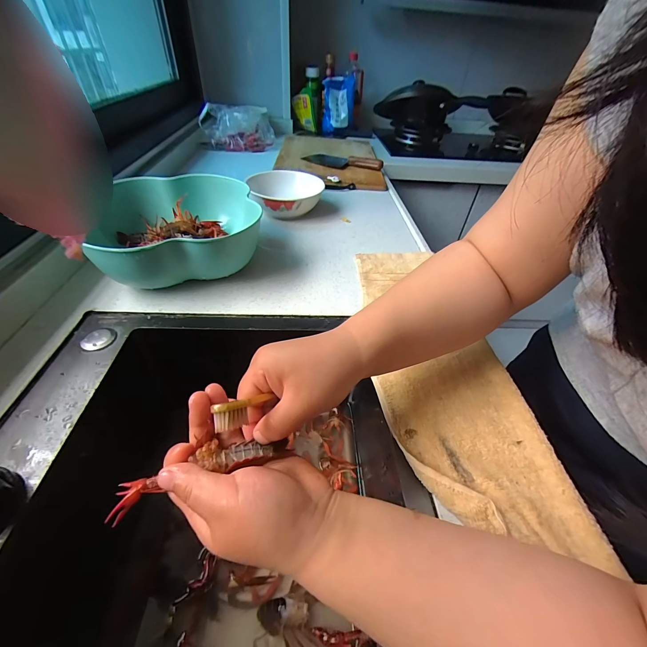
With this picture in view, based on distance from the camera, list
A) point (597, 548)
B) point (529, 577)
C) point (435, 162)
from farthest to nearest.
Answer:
point (435, 162) > point (597, 548) > point (529, 577)

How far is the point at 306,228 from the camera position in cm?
59.5

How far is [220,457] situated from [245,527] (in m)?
0.047

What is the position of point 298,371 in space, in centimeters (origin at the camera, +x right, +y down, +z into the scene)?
(-1.7, 3.3, 20.5)

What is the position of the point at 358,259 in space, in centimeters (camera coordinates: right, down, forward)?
(6.0, -11.1, 51.8)

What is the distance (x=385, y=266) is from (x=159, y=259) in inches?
13.14

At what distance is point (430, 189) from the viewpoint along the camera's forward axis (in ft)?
3.398

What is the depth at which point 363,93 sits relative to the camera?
121.9cm

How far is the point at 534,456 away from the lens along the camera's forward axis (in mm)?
279

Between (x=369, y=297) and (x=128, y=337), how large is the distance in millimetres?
326

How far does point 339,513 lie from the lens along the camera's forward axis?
18.6 centimetres

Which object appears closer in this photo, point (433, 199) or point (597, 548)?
point (597, 548)

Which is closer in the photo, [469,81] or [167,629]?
[167,629]

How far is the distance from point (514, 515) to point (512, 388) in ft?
0.435

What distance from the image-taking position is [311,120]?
1.215 m

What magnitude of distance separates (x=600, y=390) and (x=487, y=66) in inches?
60.80

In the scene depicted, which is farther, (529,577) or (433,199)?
(433,199)

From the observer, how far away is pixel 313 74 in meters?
1.125

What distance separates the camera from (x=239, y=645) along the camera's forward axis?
0.312m

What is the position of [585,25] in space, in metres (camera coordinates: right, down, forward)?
(1.008, -1.147, 1.152)

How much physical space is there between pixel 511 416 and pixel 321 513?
23.4 cm

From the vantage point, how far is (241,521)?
0.538ft

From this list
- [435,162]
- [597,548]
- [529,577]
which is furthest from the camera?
[435,162]
